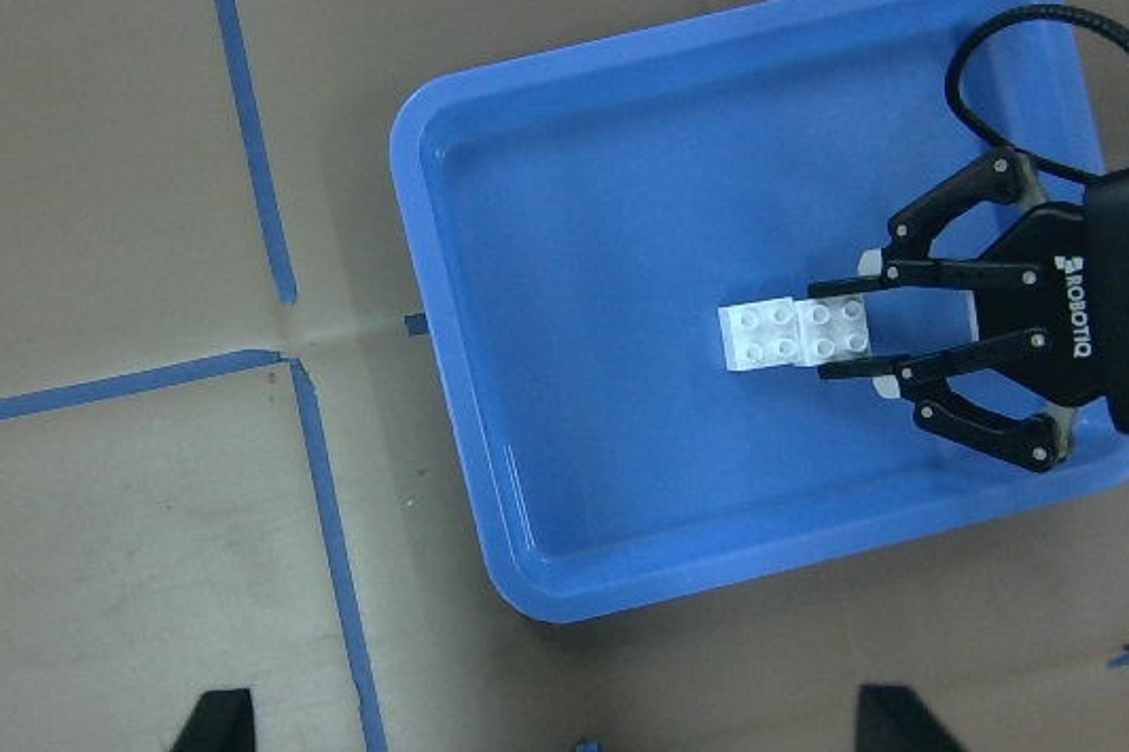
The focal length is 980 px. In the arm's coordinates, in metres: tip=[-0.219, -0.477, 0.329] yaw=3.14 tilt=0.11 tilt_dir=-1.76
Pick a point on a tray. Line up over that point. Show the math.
Tray: at (608, 191)
Going straight down, the gripper lands at: (498, 465)
Error right in the image: about 0.059 m
Error up in the image: about 0.135 m
Image right, in the arm's axes = (cos(yaw), sin(yaw)) = (cos(3.14), sin(3.14)) = (-1.000, 0.002)
Image up, in the arm's axes = (-sin(yaw), cos(yaw)) = (-0.002, -1.000)
Move = error right * image right + error up * image up = 0.059 * (-1.000, 0.002) + 0.135 * (-0.002, -1.000) = (-0.059, -0.135) m
Goal = tip + move = (-0.219, -0.477) + (-0.059, -0.135) = (-0.278, -0.612) m
Distance to move = sqrt((-0.059)^2 + (-0.135)^2) = 0.147 m
Lined up already (within 0.02 m)? 0.147 >= 0.02, so no
